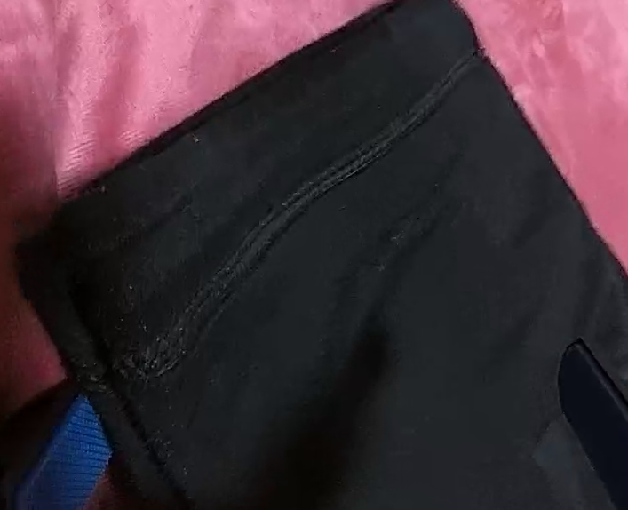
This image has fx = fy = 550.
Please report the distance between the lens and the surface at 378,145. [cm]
17.6 cm
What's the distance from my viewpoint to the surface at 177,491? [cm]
12.2 cm
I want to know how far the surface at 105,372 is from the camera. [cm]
11.5 cm
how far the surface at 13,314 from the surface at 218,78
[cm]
10.0 cm
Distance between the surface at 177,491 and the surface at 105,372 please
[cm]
3.4 cm
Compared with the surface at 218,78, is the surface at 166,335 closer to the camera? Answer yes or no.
yes
